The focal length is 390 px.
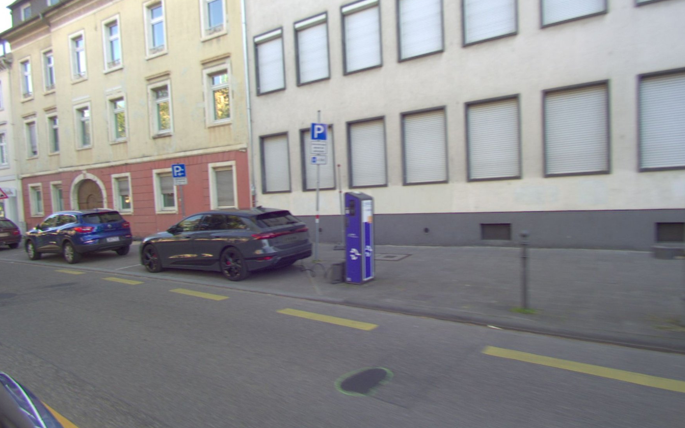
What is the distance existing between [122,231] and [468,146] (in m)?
11.0

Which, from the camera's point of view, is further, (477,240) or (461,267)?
(477,240)

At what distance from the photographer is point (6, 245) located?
16780 millimetres

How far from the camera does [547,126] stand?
9402mm

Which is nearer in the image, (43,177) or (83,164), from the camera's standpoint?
(83,164)

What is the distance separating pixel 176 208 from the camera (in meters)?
16.3

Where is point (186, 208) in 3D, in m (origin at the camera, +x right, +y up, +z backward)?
(-6.47, 0.23, -16.03)

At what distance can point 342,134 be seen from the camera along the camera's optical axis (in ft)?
40.0

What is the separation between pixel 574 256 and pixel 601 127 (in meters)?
2.92

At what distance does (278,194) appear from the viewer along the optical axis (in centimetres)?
1377

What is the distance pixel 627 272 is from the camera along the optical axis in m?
7.05

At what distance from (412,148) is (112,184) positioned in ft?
48.3

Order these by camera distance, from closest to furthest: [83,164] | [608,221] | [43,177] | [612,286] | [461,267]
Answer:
[612,286]
[461,267]
[608,221]
[83,164]
[43,177]

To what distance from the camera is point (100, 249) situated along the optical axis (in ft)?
39.2

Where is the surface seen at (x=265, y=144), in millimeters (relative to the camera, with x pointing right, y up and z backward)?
(-2802, 2447, -14009)

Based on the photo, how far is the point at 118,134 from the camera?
1856 centimetres

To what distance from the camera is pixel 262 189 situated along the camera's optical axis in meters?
14.0

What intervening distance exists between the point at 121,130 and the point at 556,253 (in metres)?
19.0

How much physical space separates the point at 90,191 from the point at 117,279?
41.4ft

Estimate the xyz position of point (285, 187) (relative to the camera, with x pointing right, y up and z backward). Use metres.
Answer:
(-2.02, 0.92, -13.66)

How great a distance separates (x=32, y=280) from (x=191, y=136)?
777 cm

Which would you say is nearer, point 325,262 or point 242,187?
point 325,262

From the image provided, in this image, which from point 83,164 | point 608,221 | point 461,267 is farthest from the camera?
point 83,164
